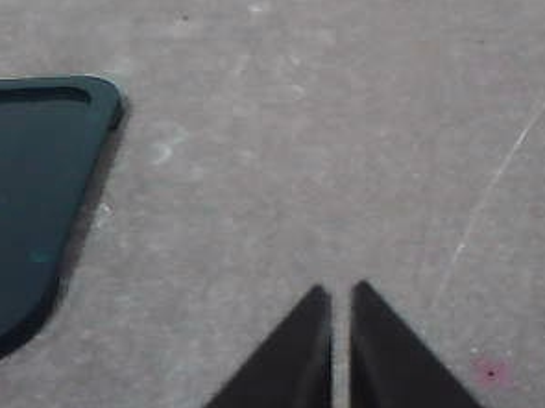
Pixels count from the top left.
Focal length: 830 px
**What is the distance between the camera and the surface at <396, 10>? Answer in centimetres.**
44.1 centimetres

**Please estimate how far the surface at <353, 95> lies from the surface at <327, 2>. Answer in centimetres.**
9.6 centimetres

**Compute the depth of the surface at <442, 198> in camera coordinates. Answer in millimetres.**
317 millimetres

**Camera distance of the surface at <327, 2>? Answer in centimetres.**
45.1 centimetres

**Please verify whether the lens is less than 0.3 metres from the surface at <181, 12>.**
Nope

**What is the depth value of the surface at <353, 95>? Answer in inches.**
14.9 inches

